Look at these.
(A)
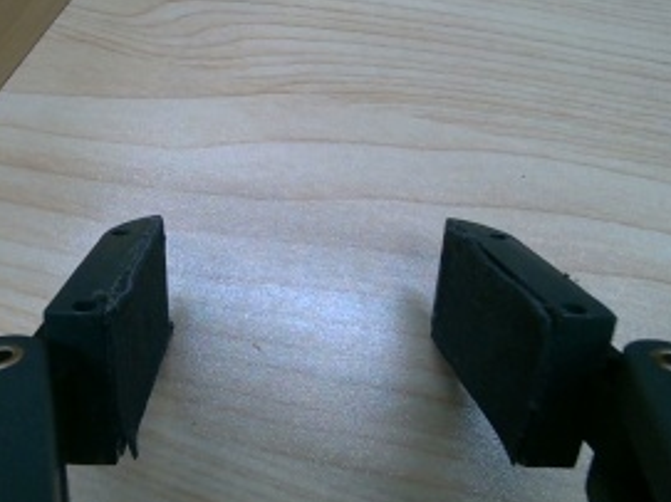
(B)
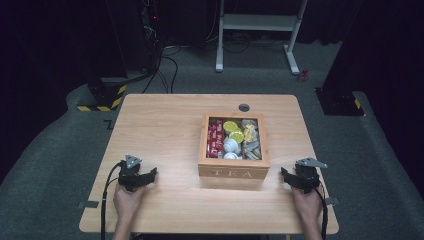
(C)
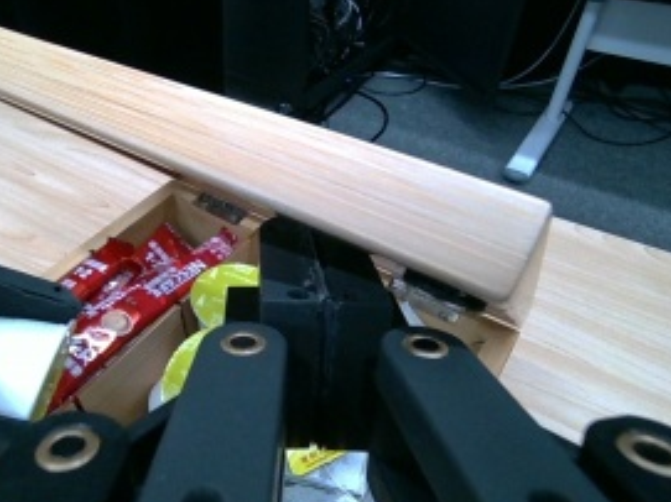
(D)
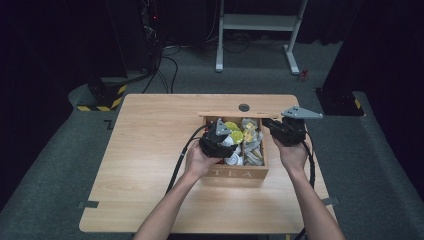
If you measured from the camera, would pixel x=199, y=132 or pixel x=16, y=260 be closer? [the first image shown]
pixel x=16, y=260
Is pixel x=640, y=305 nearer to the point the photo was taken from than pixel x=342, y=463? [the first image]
no
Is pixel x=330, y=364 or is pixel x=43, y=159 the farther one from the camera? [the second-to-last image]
pixel x=43, y=159
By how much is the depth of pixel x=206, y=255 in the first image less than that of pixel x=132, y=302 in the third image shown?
6.0 in
